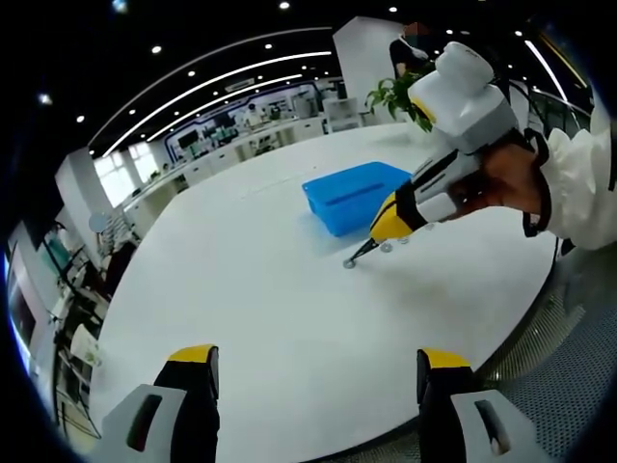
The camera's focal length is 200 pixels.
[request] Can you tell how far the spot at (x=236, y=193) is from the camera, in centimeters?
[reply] Approx. 56.8 cm.
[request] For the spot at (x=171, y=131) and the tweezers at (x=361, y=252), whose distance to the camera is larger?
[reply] The spot at (x=171, y=131).
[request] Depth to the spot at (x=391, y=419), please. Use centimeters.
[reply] Approx. 11.4 cm.
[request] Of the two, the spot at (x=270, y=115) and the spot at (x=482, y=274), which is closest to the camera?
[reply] The spot at (x=482, y=274).
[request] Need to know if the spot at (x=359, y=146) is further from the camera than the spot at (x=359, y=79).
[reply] Nope.
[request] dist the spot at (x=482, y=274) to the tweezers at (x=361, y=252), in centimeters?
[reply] Approx. 15.8 cm.
